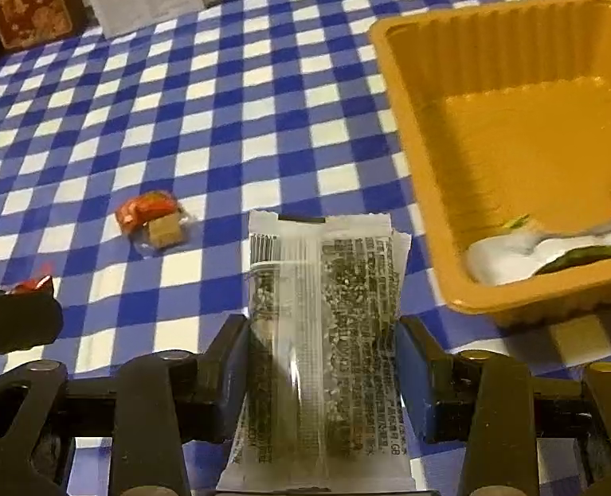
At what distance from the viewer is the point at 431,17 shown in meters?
0.423

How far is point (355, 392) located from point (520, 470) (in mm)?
71

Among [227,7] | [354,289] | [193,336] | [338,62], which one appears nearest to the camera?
[354,289]

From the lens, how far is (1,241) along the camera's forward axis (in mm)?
447

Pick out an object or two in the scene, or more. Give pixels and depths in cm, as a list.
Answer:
- table (22,146): 54.5 cm

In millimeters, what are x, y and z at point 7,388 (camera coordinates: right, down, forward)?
(-47, 23, 84)

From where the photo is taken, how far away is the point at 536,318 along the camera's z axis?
294 millimetres

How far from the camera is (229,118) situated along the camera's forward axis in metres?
0.497

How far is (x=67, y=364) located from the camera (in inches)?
13.80

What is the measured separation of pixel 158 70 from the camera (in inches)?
23.23

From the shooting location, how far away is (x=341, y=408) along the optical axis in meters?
0.133

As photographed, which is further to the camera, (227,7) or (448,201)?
(227,7)

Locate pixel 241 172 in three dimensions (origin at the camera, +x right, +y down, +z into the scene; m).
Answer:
(-0.048, -0.056, 0.445)

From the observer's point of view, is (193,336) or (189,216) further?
(189,216)

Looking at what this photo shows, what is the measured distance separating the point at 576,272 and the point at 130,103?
0.450 metres

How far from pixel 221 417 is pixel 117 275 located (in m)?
0.318

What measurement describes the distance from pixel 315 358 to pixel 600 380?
0.069 meters

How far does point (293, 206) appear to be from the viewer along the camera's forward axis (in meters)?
0.406
